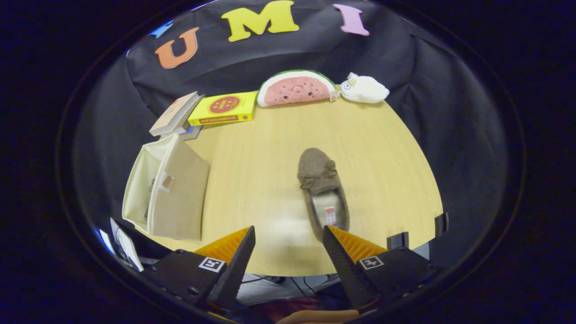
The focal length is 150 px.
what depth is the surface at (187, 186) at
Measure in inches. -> around 10.8 in
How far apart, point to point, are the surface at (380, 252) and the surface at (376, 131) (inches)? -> around 17.6 in
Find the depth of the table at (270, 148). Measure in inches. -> around 15.9 in
